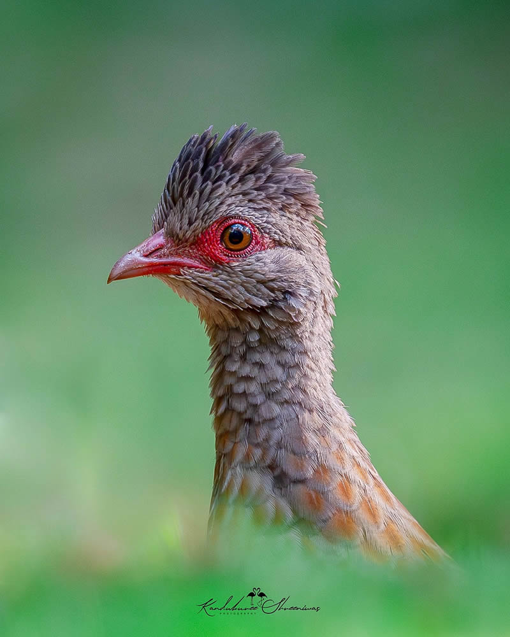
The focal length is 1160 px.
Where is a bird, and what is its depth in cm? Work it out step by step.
Position in the image: (270, 346)
Endpoints: (200, 136), (347, 553)
Size in pixels = √((347 - 200)² + (553 - 136)²) = 442 px
Physical size ≈ 11.3 cm
Depth = focal length · physical size / size in pixels = 1160 · 11.3 / 442 = 29.7 cm
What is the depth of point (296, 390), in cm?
29.5
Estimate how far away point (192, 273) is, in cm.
29.9
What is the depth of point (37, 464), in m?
0.365
